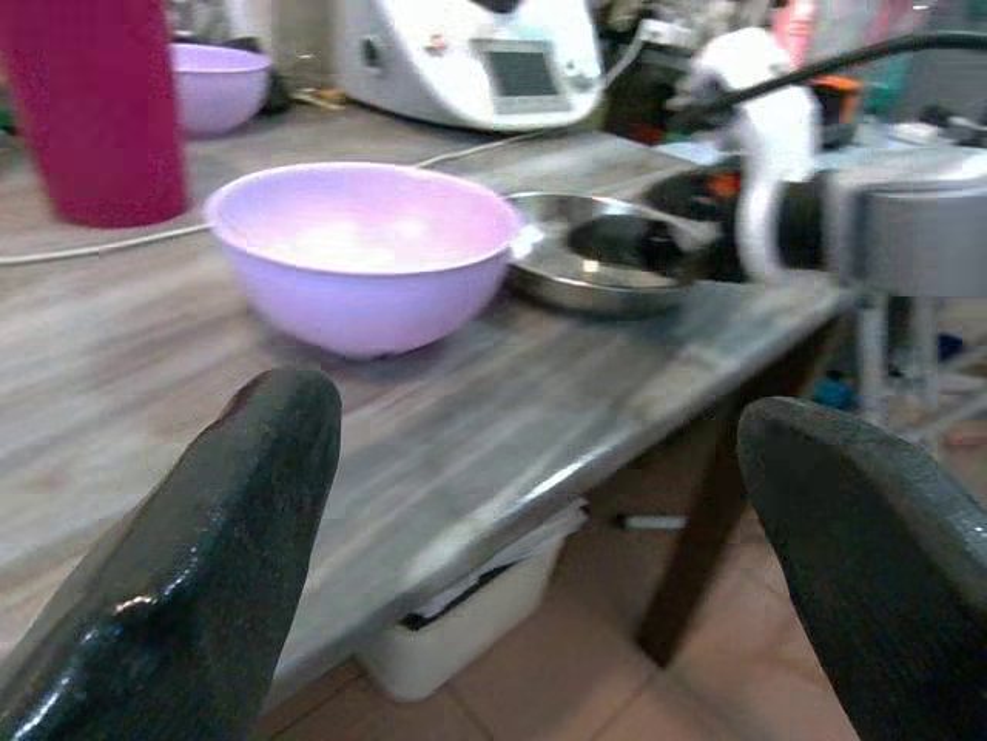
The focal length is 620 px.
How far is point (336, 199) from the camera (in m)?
0.34
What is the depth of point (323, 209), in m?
0.34
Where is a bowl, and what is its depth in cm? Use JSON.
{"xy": [363, 249], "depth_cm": 35.0}
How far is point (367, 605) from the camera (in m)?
0.19
